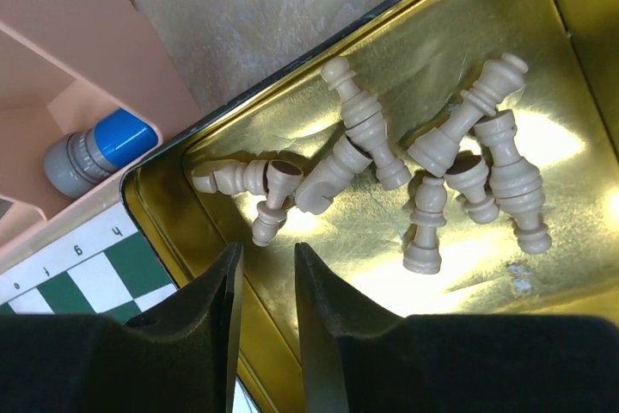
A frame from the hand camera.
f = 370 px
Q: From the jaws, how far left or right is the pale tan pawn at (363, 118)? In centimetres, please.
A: Estimate: 3.8 centimetres right.
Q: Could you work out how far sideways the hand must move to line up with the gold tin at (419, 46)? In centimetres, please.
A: From here, 6.0 centimetres right.
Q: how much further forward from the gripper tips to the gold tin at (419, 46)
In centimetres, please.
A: Approx. 6.1 centimetres.
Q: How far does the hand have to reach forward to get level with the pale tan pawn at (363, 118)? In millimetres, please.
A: Around 41 millimetres forward.
